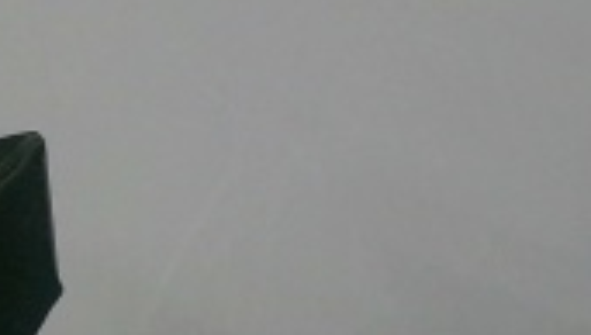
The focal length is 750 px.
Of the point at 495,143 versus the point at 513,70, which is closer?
the point at 495,143

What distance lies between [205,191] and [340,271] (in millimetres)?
49

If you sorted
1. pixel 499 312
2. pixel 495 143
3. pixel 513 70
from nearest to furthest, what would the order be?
pixel 499 312, pixel 495 143, pixel 513 70

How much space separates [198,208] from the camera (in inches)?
8.37

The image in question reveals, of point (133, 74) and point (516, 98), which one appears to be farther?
point (133, 74)

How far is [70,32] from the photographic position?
0.931ft

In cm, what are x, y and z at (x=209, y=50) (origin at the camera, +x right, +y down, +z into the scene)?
(-3.1, -4.2, 27.0)

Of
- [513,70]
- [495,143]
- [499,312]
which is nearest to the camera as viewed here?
[499,312]

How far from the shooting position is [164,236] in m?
0.206

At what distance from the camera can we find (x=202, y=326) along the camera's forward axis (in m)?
0.184

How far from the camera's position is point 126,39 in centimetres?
27.8

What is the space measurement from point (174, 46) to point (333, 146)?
8.1 cm

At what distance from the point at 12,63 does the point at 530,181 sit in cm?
18.4

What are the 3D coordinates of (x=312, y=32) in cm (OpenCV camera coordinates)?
(0.6, -4.9, 27.2)

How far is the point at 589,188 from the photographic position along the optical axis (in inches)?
8.17

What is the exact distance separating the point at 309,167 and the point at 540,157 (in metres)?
0.067

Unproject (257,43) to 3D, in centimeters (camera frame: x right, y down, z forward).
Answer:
(-1.4, -4.5, 27.0)

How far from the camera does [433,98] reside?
0.240 metres

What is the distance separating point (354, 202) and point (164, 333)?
0.064m

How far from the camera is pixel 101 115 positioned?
0.247m

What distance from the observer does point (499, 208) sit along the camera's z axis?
0.204 meters
